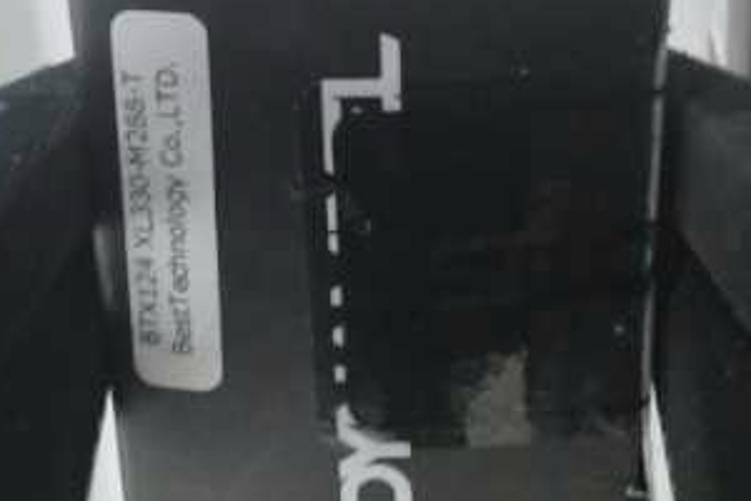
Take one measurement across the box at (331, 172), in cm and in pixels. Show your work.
True size ≈ 4.4 cm
Opposite edges: (101, 172), (657, 172)
Size in pixels = 657 - 101 = 556 px
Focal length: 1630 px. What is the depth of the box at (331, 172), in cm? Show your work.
Depth = focal length * true size / size in pixels = 1630 * 4.4 / 556 = 12.9 cm
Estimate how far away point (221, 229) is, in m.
0.130
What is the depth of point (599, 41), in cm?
12.1
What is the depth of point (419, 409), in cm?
13.4
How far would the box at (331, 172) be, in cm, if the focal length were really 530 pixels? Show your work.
Depth = focal length * true size / size in pixels = 530 * 4.4 / 556 = 4.2 cm
